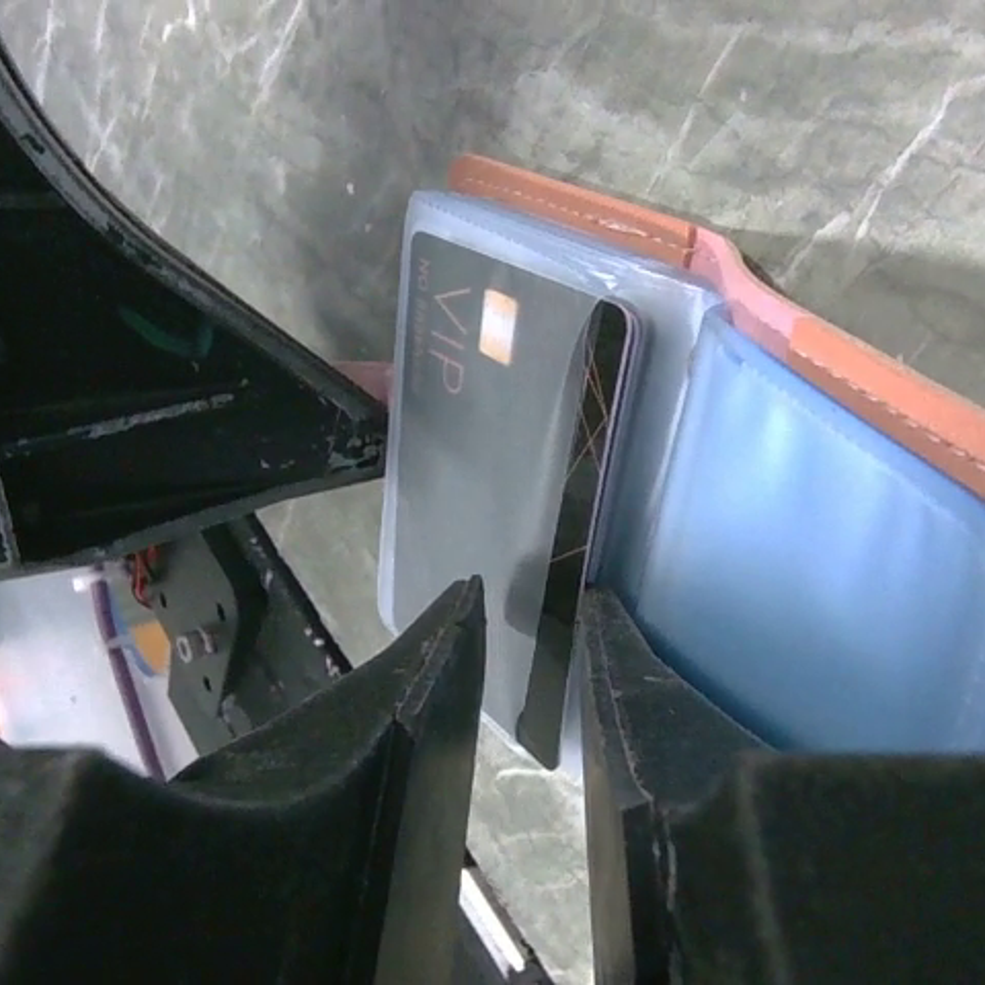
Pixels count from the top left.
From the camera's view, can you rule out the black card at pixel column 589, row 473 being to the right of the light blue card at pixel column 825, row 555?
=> yes
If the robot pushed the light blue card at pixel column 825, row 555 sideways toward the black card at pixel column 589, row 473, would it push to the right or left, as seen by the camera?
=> left
